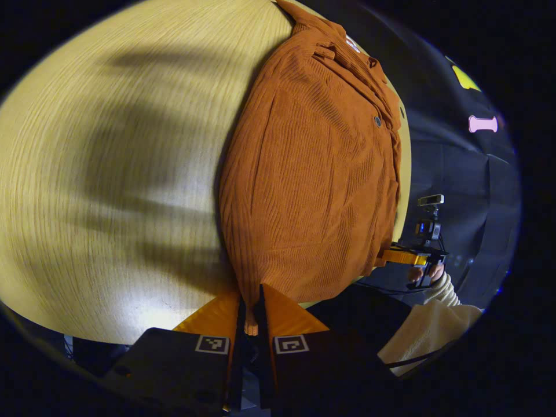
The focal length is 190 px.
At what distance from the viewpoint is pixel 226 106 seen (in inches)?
4.35

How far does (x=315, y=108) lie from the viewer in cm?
15.8

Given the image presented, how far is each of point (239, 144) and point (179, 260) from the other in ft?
0.331

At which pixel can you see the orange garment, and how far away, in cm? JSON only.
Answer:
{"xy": [313, 174], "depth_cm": 17.1}

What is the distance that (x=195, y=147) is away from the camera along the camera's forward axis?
0.342 feet

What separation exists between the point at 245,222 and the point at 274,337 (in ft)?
0.285

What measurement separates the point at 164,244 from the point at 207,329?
6.8cm

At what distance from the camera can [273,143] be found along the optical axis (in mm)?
136

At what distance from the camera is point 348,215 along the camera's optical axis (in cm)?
23.5

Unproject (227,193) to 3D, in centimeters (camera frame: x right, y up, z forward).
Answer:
(-3.3, 1.2, 11.8)

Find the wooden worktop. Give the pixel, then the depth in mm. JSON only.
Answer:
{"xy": [104, 174], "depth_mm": 69}

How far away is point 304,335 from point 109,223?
0.423 ft

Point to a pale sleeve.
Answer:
(443, 289)

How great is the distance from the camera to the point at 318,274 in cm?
21.5

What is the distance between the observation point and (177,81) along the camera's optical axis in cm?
8.2

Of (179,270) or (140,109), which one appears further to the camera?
(179,270)

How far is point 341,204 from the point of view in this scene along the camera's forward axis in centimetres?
21.4

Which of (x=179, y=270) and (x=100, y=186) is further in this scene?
(x=179, y=270)

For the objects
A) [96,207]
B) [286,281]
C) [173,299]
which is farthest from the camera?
[286,281]

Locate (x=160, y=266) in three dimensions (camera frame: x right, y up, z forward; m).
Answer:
(-0.080, -0.046, 0.103)
